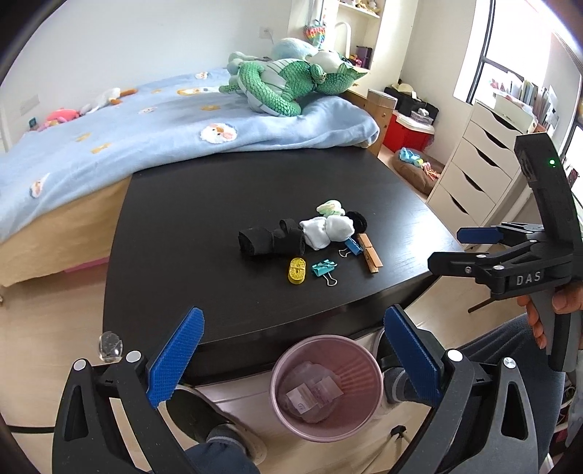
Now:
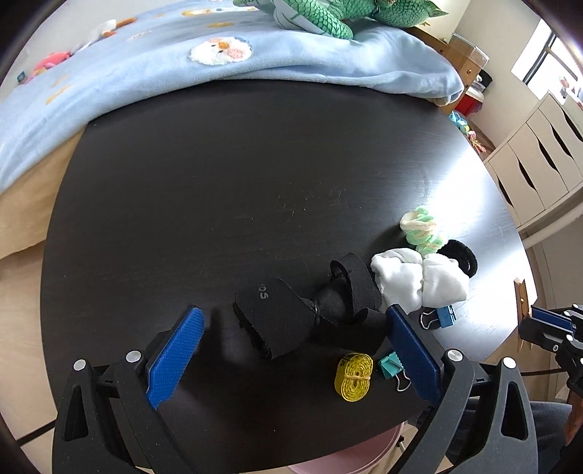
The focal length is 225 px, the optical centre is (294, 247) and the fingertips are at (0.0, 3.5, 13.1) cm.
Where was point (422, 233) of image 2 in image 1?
[327, 209]
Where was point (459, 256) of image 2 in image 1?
[355, 219]
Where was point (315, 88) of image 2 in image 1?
[275, 153]
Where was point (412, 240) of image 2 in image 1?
[321, 213]
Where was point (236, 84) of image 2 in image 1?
[229, 155]
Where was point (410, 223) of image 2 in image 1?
[321, 206]
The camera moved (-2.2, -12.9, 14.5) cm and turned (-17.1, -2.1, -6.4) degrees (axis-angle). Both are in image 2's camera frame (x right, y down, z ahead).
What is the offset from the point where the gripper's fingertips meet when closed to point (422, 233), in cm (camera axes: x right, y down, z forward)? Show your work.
Match in image 1: (327, 209)
Lens distortion: significant, but it mostly cancels in the depth
Without the rotation = (327, 209) rotated by (17.1, 2.1, 6.4) degrees = (348, 139)
Parallax in y = 139 - 233 = -94 px
Pixels from centre = 139 - 247 = -108 px
Depth = (focal length * move down - pixels from centre * move ahead) / parallax = (225 * (-12.9) - (-108) * 14.5) / (-94) = (-2902.5 - (-1566)) / (-94) = -1336.5 / (-94) = 14.2 cm
Right of the camera ≈ 9.3 cm
Down from the camera ≈ -1.0 cm
From the fingertips = (right, down, depth) - fingertips = (9.3, -1.0, 14.2) - (0.0, 3.5, 13.1) = (9.3, -4.5, 1.1) cm
Between the fingers? no
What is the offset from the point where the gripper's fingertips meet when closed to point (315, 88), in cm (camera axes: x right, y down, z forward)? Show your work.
Match in image 1: (275, 153)
Lens distortion: too large to triangulate
Depth ≈ 23.5 cm
Right of the camera ≈ 2.7 cm
Down from the camera ≈ -20.3 cm
From the fingertips = (right, down, depth) - fingertips = (2.7, -20.3, 23.5) - (0.0, 3.5, 13.1) = (2.7, -23.8, 10.4) cm
Between the fingers? no
